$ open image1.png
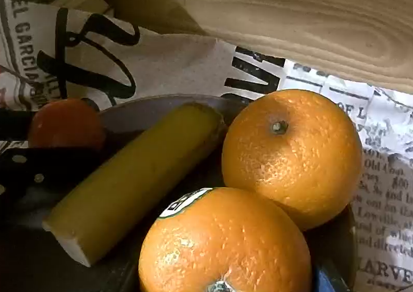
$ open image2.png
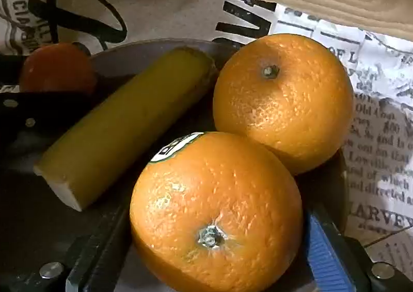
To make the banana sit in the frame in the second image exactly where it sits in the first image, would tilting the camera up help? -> yes
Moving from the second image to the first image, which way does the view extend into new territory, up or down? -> up
